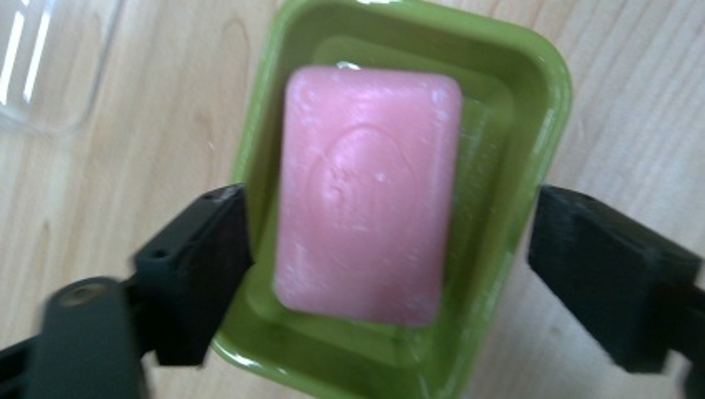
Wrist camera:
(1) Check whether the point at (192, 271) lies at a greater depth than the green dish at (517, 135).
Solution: no
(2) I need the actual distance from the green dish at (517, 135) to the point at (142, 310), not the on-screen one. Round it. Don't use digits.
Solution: eleven centimetres
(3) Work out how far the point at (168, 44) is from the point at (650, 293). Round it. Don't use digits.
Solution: eighteen centimetres
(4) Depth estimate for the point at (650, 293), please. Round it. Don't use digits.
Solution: six centimetres
